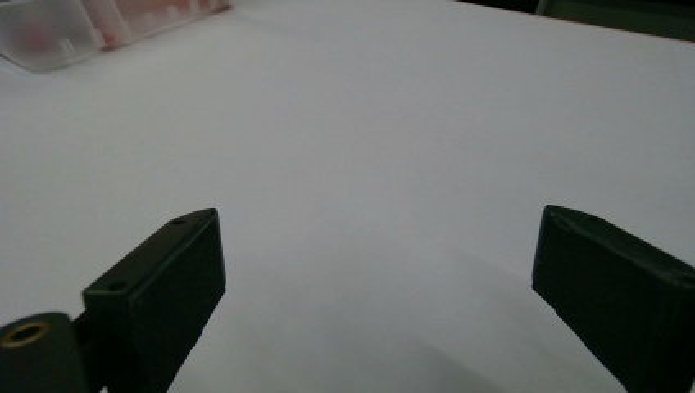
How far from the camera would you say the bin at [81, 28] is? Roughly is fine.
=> Around 11 inches.
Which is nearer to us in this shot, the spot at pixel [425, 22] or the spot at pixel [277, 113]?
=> The spot at pixel [277, 113].
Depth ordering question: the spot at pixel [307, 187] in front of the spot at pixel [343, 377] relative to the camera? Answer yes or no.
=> No.
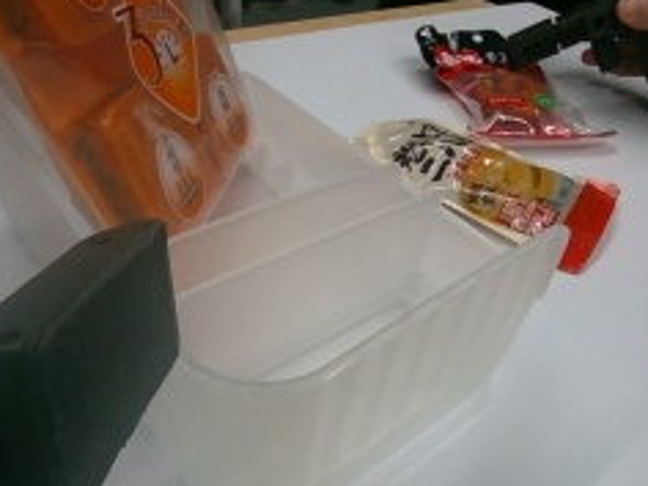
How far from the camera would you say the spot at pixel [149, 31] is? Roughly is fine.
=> Around 9 inches.
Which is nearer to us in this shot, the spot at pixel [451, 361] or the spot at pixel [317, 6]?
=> The spot at pixel [451, 361].
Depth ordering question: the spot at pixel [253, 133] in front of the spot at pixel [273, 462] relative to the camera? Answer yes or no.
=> No.
